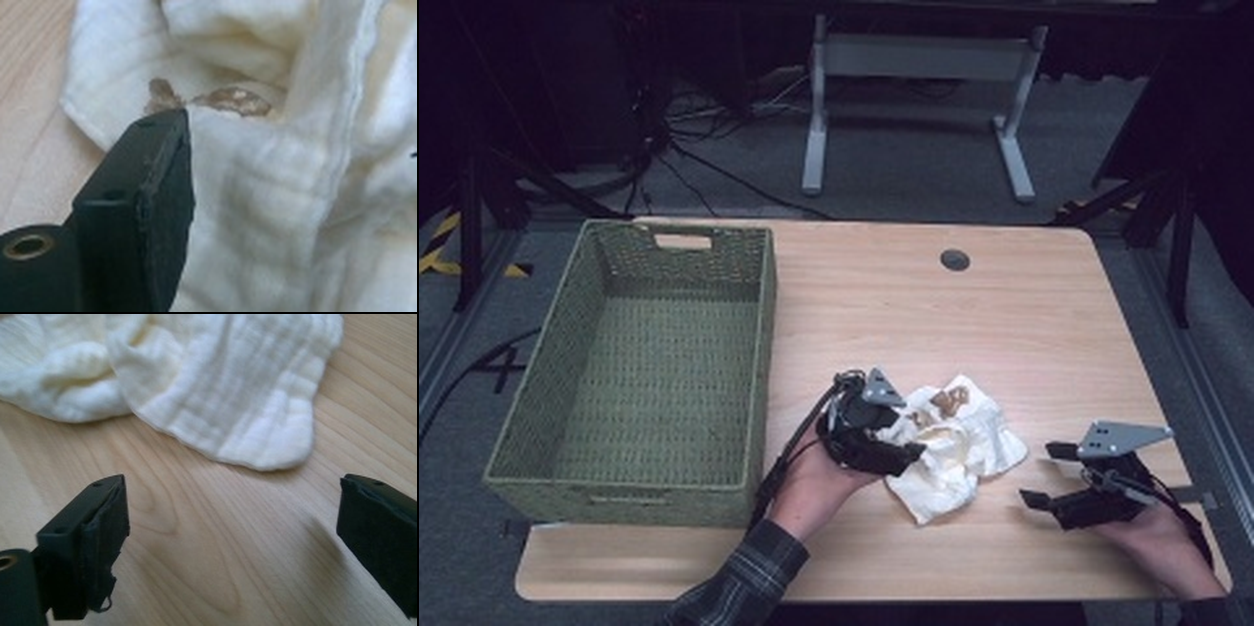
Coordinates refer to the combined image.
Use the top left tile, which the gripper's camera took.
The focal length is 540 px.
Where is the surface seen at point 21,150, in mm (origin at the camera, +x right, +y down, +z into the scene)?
(-54, -2, 166)

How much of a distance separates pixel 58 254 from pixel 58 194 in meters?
0.090

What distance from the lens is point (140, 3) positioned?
0.586 ft

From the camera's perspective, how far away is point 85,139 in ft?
0.552

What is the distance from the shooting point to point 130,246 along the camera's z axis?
0.075m

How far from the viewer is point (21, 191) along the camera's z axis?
16.0cm

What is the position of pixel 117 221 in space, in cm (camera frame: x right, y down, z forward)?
(-1.2, 0.9, 7.5)

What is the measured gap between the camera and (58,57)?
0.595ft

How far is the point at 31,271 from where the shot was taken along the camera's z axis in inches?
2.78

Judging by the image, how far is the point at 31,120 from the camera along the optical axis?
17.1cm

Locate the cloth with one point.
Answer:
[338,95]

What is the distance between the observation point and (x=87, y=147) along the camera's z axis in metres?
0.167
